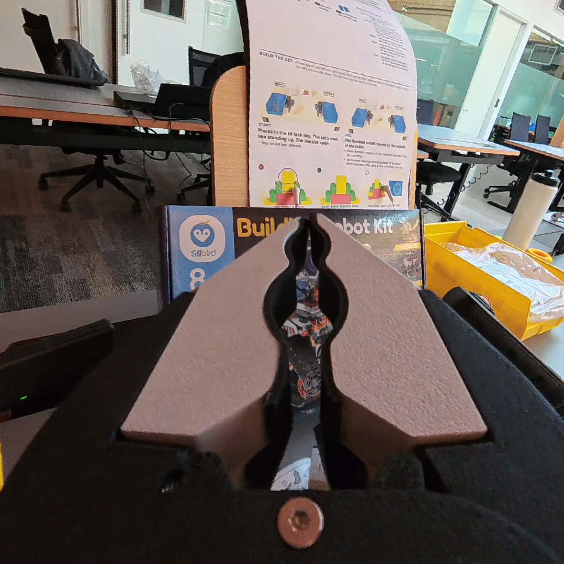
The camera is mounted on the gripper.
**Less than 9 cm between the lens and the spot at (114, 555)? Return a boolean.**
True

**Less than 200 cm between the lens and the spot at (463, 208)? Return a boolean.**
False

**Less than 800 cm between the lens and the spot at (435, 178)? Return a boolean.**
True

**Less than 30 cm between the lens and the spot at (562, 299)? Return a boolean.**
False

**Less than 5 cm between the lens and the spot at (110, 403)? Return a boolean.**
False

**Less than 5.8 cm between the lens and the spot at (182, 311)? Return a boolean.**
False

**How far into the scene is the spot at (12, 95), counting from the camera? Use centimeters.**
136.0 cm

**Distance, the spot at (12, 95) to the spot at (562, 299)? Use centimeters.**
172.5 cm

